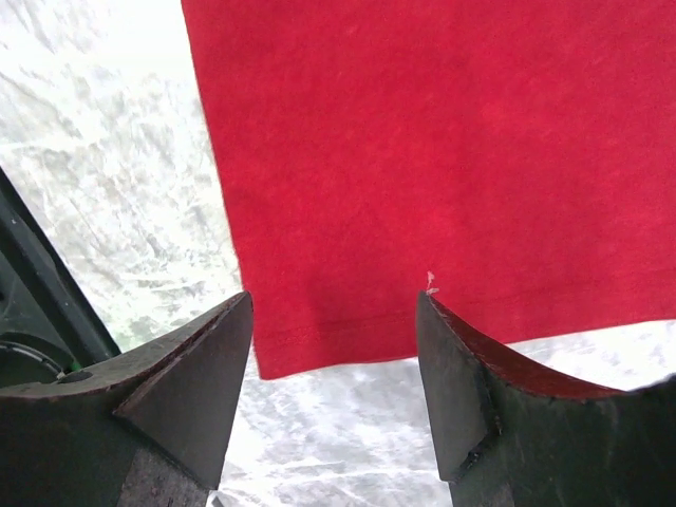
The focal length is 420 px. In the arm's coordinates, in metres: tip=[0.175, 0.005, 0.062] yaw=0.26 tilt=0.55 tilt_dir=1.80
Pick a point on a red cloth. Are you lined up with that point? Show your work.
Red cloth: pixel (480, 143)
Spot straight below the gripper: (334, 252)
Offset right in the image: about 0.065 m
Offset up in the image: about 0.051 m
Image right, in the arm's axes = (cos(yaw), sin(yaw)) = (cos(0.26), sin(0.26)) = (0.966, 0.257)
Image up, in the arm's axes = (-sin(yaw), cos(yaw)) = (-0.257, 0.966)
Move = offset right * image right + offset up * image up = 0.065 * (0.966, 0.257) + 0.051 * (-0.257, 0.966) = (0.050, 0.066) m
New position = tip + move = (0.175, 0.005) + (0.050, 0.066) = (0.225, 0.071) m
Distance to move = sqrt(0.050^2 + 0.066^2) = 0.083 m
Lined up (within 0.02 m)? 0.083 >= 0.02, so no
